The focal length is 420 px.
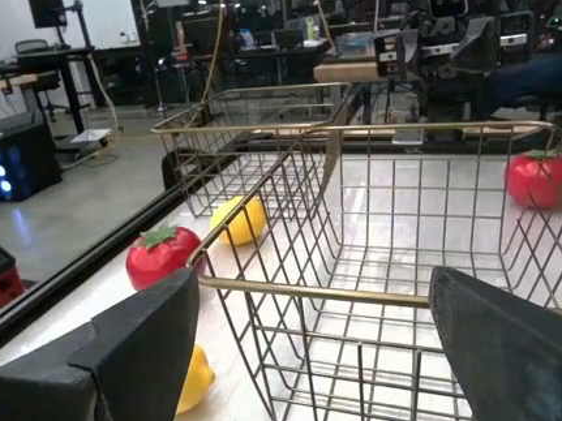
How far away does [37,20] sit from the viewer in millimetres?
3396

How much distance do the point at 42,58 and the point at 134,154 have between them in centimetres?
106.3

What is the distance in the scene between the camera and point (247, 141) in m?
0.809

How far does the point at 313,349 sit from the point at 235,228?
0.174 m

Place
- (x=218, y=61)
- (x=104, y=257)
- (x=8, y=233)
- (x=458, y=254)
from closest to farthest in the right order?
(x=458, y=254), (x=104, y=257), (x=8, y=233), (x=218, y=61)

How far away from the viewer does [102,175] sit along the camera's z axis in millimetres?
3453

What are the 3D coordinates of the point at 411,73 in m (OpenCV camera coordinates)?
(0.166, -0.174, 0.539)

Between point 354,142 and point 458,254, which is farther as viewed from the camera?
point 354,142

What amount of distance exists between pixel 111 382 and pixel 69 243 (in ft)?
8.566

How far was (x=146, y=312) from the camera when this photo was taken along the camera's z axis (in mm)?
78

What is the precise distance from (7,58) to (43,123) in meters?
0.725

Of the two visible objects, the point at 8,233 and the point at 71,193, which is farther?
the point at 71,193

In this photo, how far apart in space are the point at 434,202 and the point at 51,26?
3.936 metres

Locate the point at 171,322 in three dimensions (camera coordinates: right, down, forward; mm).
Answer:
(-22, 23, 85)

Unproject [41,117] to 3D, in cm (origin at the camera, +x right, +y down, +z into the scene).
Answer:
(-190.9, -73.7, 332.0)

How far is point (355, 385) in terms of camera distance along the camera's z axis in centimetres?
28.0

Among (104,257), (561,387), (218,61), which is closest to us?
(561,387)

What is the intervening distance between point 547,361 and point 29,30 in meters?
4.645

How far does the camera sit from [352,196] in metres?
0.565

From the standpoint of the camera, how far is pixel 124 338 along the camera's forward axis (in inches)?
2.66

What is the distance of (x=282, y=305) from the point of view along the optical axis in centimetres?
36.6

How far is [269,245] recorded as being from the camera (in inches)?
18.36

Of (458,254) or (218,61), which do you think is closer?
(458,254)
